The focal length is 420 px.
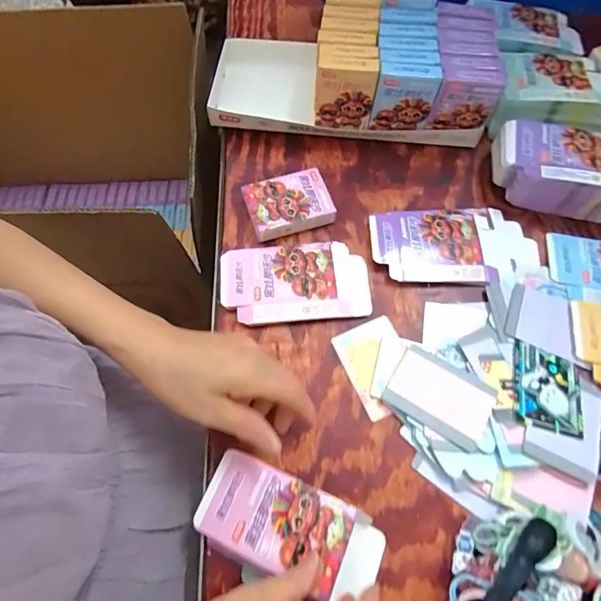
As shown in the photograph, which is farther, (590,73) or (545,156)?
(590,73)

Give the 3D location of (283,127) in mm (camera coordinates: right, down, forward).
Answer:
(-20, -214, 506)

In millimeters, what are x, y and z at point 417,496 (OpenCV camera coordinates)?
(101, 168, 361)

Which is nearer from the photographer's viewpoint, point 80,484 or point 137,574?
point 80,484

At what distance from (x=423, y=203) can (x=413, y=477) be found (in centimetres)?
30.3

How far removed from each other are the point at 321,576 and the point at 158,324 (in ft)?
0.752

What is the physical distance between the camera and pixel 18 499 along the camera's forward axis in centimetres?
19.6

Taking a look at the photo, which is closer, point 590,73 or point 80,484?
point 80,484

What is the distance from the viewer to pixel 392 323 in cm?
42.8

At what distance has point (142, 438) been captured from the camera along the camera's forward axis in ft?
1.207

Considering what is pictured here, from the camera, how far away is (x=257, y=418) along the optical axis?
1.052ft

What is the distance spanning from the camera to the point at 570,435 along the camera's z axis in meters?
0.368

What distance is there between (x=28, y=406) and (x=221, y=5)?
2.625ft

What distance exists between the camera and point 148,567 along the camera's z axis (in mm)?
344

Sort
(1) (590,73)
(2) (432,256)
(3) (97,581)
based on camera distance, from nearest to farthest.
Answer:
(3) (97,581)
(2) (432,256)
(1) (590,73)

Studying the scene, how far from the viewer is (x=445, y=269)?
0.439 meters

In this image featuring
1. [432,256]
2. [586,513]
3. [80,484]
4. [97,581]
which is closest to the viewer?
[80,484]

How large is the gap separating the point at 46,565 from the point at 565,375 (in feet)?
1.388

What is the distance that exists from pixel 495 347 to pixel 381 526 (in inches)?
7.65

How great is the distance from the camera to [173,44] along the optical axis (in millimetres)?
638

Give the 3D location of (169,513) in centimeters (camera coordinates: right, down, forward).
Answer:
(-11.5, 18.7, 37.2)

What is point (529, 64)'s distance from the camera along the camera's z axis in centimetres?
50.6
